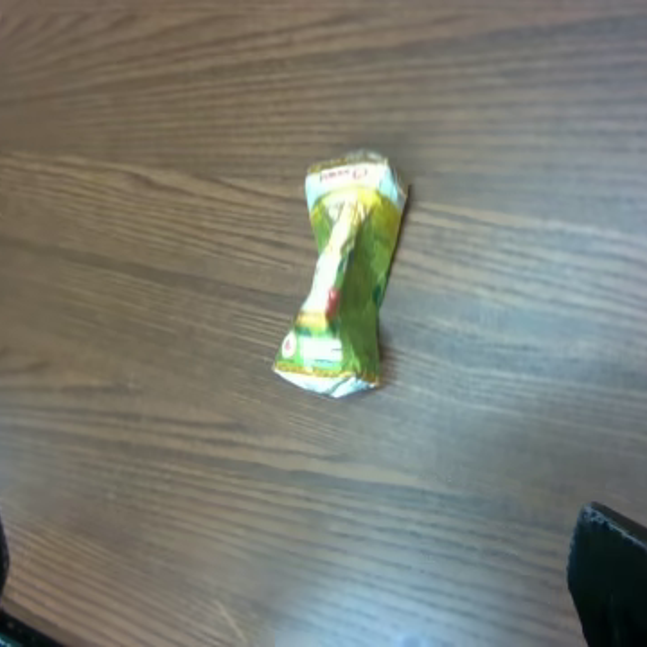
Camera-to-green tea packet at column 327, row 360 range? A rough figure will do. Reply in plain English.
The camera is 31 cm from the green tea packet.
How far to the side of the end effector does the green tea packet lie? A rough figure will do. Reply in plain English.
Looks like 2 cm right.
